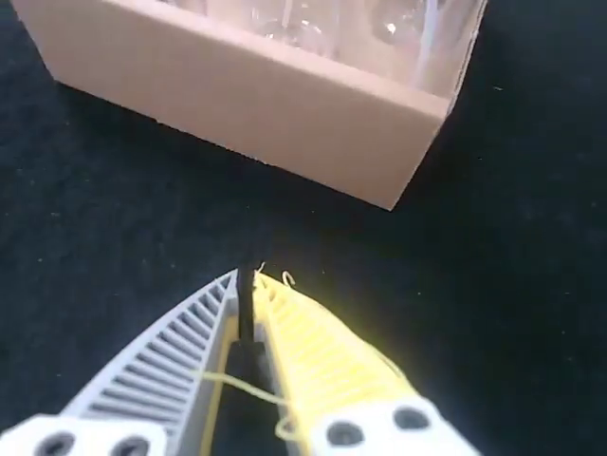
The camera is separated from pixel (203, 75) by 0.159 m.
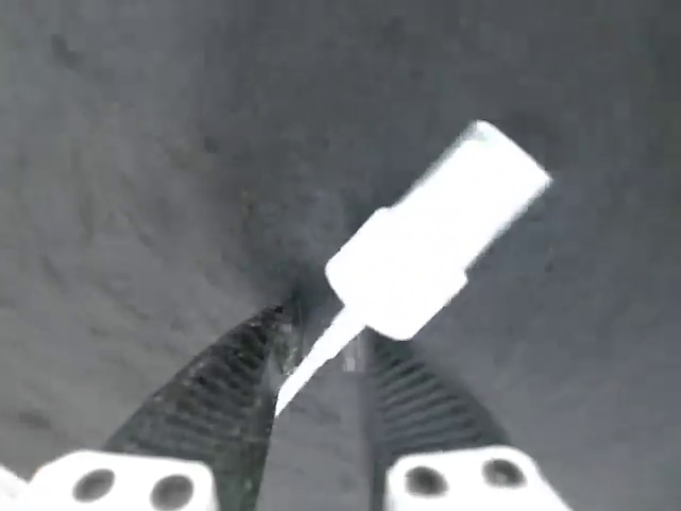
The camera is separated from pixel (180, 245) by 0.105 m.
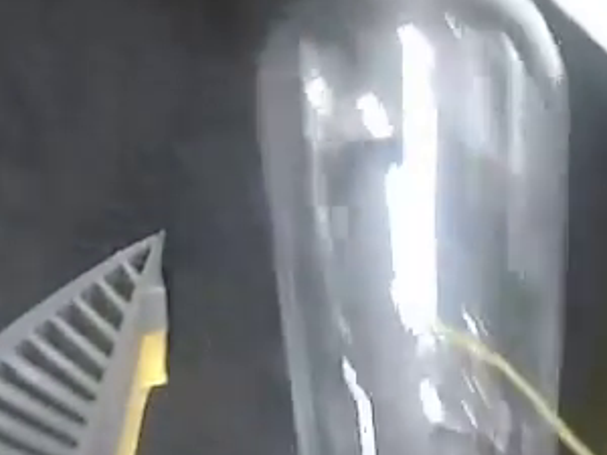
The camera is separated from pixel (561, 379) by 0.189 m.
